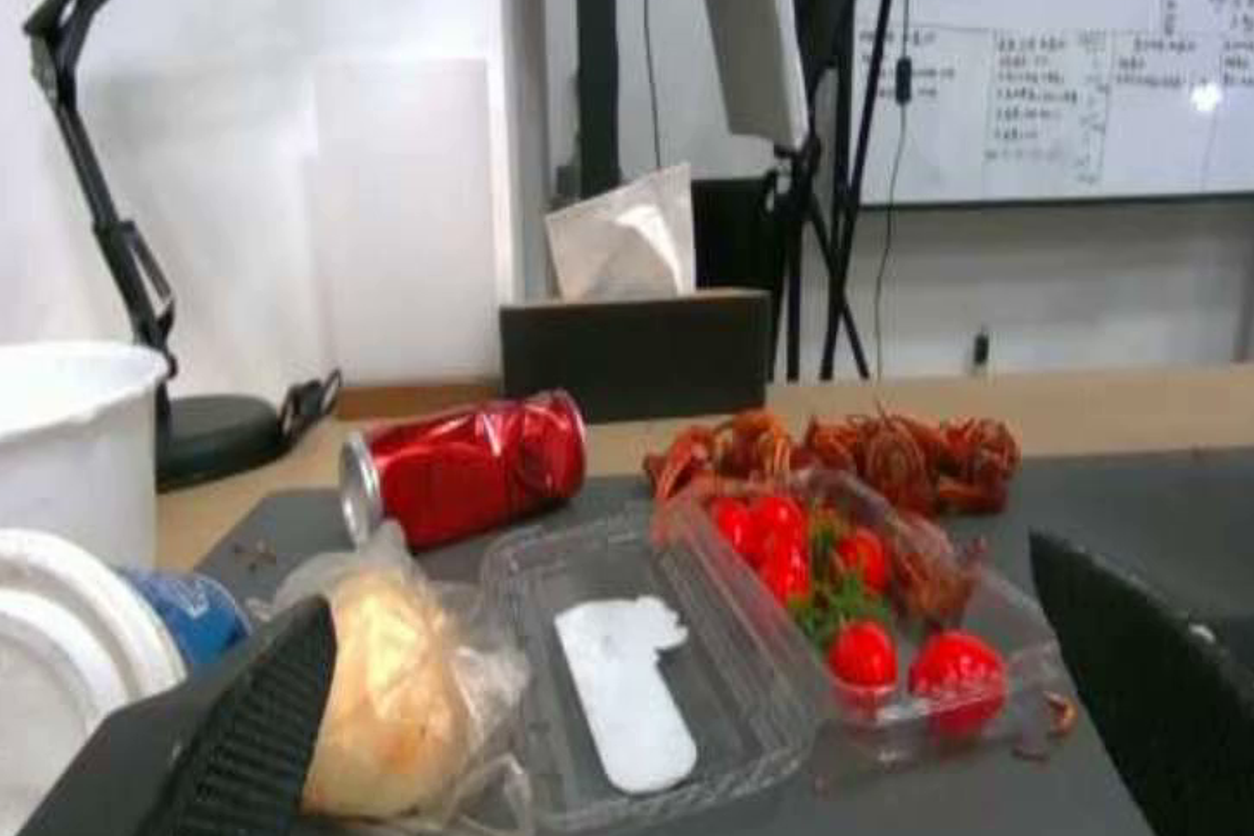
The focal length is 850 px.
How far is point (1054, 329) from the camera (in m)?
2.829
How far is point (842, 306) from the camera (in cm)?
215.1
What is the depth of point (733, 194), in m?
2.450
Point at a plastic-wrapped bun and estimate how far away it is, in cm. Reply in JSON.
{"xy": [392, 747], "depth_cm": 27.5}
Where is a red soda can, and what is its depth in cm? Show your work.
Pixel: (455, 474)
Edges: (341, 502), (582, 445)
Size in pixels = √((582 − 341)² + (502 − 445)²) = 248 px
True size ≈ 14.6 cm
Distance = focal length × true size ÷ size in pixels = 850 × 14.6 ÷ 248 = 50.0 cm
